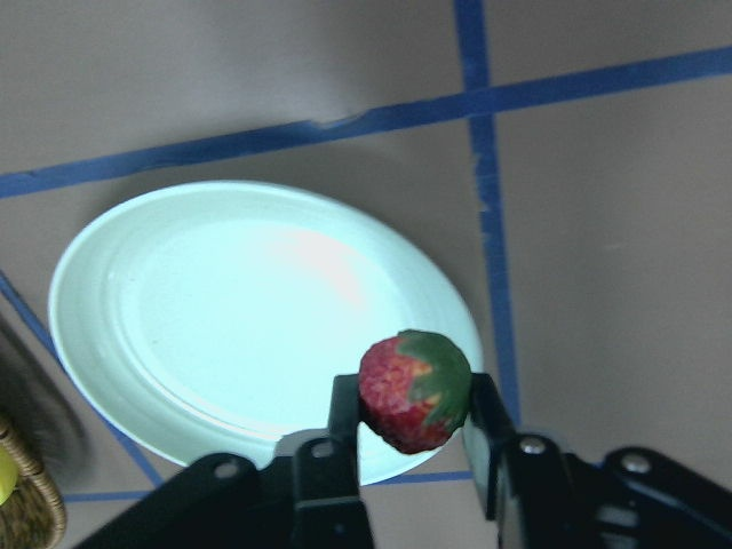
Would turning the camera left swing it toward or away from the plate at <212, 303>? toward
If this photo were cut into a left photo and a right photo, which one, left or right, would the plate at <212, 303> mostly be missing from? right
